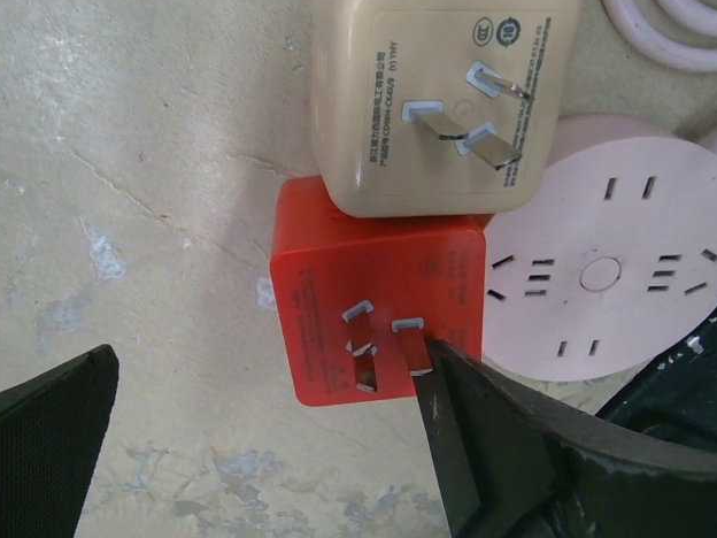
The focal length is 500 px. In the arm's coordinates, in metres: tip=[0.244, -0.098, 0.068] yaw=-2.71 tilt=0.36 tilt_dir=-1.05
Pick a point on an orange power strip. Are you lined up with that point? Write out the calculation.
Orange power strip: at (378, 278)
Going straight down, the gripper lands at: (273, 346)
Gap right in the picture ≈ 0.029 m
Gap up in the picture ≈ 0.025 m
Picture right, in the arm's axes = (cos(yaw), sin(yaw)) = (cos(-2.71), sin(-2.71)) = (-0.908, -0.418)
Picture up, in the arm's axes = (-sin(yaw), cos(yaw)) = (0.418, -0.908)
Move = gap right · picture right + gap up · picture up = 0.029 · (-0.908, -0.418) + 0.025 · (0.418, -0.908) = (-0.016, -0.035) m
Goal = tip + move = (0.244, -0.098) + (-0.016, -0.035) = (0.228, -0.133) m
Length of the move = √((-0.016)² + (-0.035)²) = 0.038 m
Lined up (within 0.02 m)? 0.038 ≥ 0.02, so no
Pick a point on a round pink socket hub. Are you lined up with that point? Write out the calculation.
Round pink socket hub: at (618, 253)
Going straight down, the gripper lands at: (273, 346)
Gap right in the picture ≈ 0.118 m
Gap up in the picture ≈ 0.017 m
Picture right, in the arm's axes = (cos(yaw), sin(yaw)) = (cos(-2.71), sin(-2.71)) = (-0.908, -0.418)
Picture up, in the arm's axes = (-sin(yaw), cos(yaw)) = (0.418, -0.908)
Move = gap right · picture right + gap up · picture up = 0.118 · (-0.908, -0.418) + 0.017 · (0.418, -0.908) = (-0.100, -0.065) m
Goal = tip + move = (0.244, -0.098) + (-0.100, -0.065) = (0.144, -0.163) m
Length of the move = √((-0.100)² + (-0.065)²) = 0.119 m
Lined up (within 0.02 m)? 0.119 ≥ 0.02, so no
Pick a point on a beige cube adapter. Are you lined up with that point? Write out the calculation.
Beige cube adapter: at (442, 58)
Going straight down, the gripper lands at: (273, 346)
Gap right in the picture ≈ 0.039 m
Gap up in the picture ≈ 0.081 m
Picture right, in the arm's axes = (cos(yaw), sin(yaw)) = (cos(-2.71), sin(-2.71)) = (-0.908, -0.418)
Picture up, in the arm's axes = (-sin(yaw), cos(yaw)) = (0.418, -0.908)
Move = gap right · picture right + gap up · picture up = 0.039 · (-0.908, -0.418) + 0.081 · (0.418, -0.908) = (-0.002, -0.090) m
Goal = tip + move = (0.244, -0.098) + (-0.002, -0.090) = (0.242, -0.188) m
Length of the move = √((-0.002)² + (-0.090)²) = 0.090 m
Lined up (within 0.02 m)? 0.090 ≥ 0.02, so no
